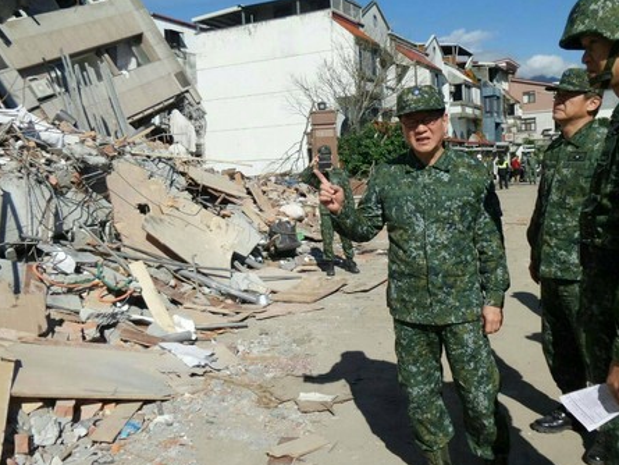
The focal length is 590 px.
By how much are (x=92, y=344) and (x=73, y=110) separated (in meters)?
13.0

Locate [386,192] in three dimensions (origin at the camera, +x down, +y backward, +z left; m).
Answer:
(-0.22, -3.23, -0.42)

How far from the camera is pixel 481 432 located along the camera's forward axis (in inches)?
120

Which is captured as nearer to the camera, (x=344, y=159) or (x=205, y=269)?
(x=205, y=269)

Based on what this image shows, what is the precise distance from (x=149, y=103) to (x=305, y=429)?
17.9m

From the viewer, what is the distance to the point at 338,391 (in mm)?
4954

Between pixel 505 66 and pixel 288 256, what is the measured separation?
182 ft

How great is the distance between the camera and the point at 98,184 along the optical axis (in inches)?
357

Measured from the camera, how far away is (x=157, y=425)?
442 centimetres

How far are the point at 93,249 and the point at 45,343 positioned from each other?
301 centimetres

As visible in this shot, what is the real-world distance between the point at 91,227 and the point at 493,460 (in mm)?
6780

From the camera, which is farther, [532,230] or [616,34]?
[532,230]

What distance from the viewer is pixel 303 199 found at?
593 inches

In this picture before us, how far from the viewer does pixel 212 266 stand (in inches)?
334

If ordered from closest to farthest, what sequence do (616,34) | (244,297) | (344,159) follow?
(616,34) < (244,297) < (344,159)

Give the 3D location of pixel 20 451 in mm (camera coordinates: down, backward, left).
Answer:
(1423, -3944, 1880)

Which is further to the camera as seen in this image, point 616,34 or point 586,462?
point 586,462

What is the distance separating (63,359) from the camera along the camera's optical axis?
4814 mm

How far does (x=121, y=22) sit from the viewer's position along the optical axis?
794 inches

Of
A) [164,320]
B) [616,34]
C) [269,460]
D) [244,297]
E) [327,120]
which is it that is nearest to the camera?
[616,34]

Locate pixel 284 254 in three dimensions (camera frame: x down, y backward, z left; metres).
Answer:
(0.38, -10.45, 0.44)

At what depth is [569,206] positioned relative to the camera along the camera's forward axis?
3.68 m

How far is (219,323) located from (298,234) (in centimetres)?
488
